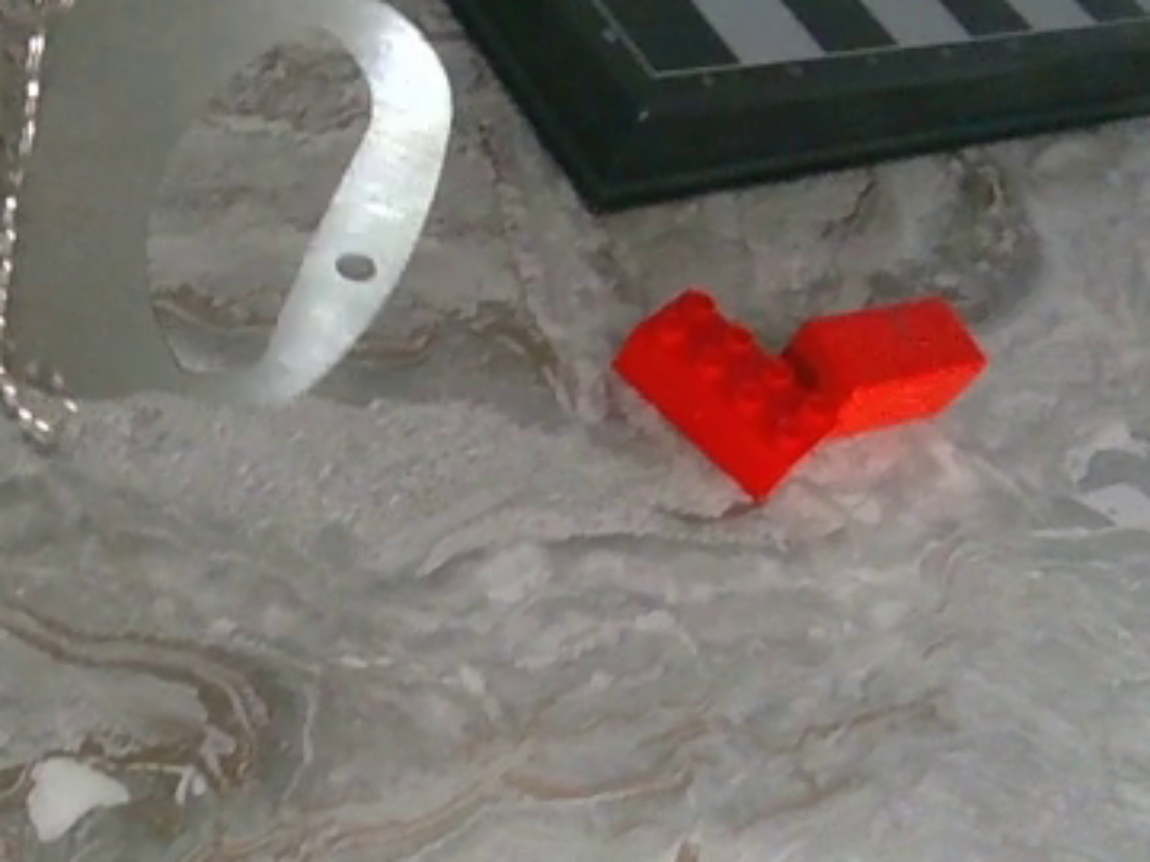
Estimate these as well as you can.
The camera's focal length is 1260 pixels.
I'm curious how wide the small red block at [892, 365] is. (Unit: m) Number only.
0.038
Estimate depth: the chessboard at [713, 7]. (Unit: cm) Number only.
44.0
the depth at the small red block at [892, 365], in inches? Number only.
15.2
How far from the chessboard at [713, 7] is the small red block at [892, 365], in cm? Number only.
15.2
